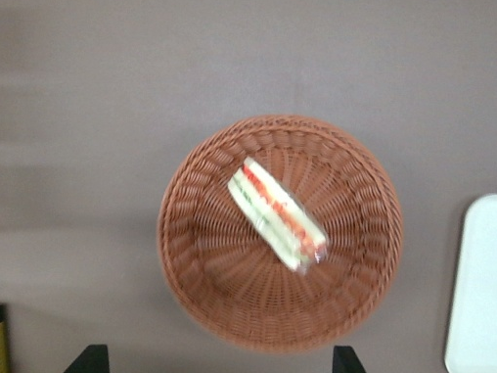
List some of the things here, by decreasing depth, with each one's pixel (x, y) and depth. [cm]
1. brown wicker basket: [218, 268], 50.9 cm
2. wrapped sandwich: [293, 235], 38.9 cm

